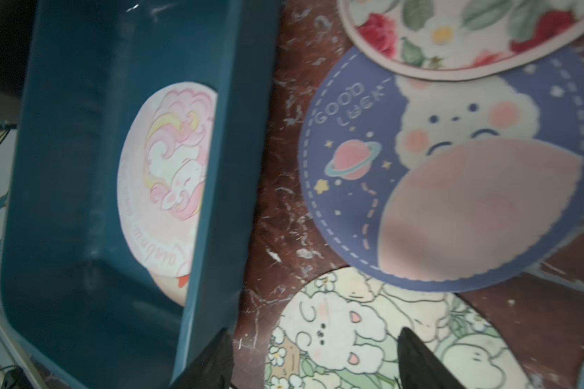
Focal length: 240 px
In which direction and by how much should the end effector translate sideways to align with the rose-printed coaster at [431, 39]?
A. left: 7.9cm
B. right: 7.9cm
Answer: B. right: 7.9cm
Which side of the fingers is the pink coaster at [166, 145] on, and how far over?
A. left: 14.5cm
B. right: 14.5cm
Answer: A. left: 14.5cm
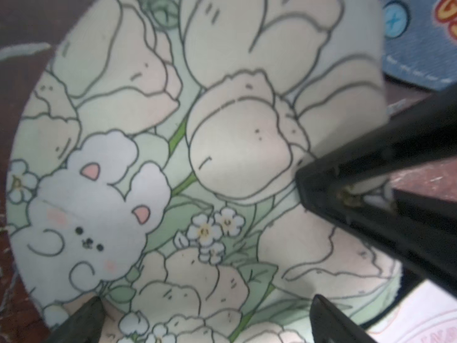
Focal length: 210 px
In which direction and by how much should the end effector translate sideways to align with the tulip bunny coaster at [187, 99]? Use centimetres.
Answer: left: 0.8cm
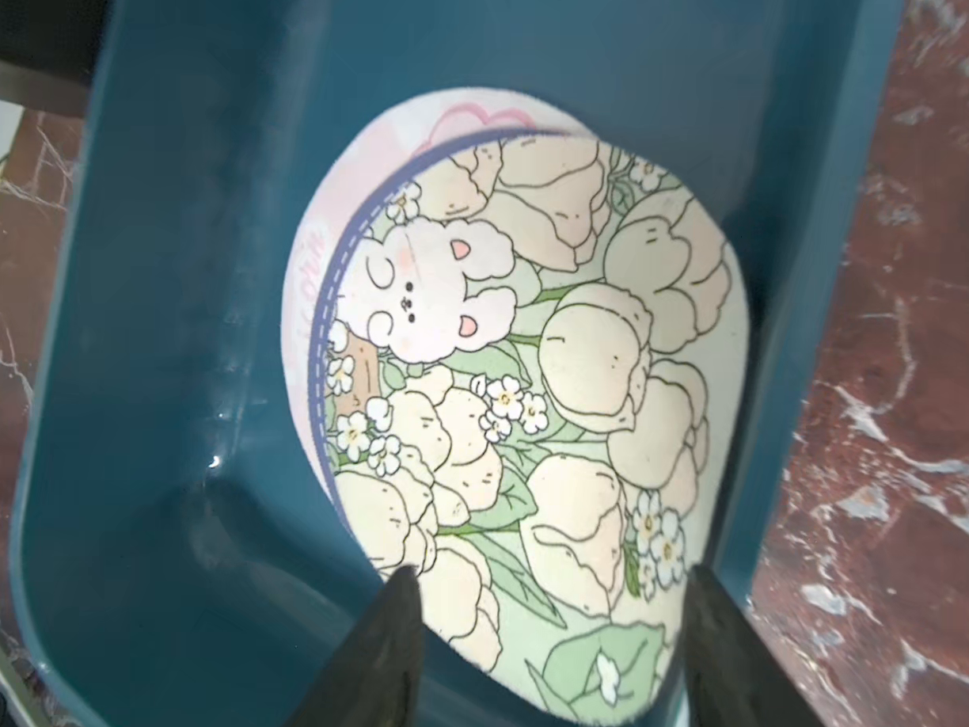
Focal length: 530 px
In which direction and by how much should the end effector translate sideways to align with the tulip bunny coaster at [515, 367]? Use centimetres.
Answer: left: 1.2cm
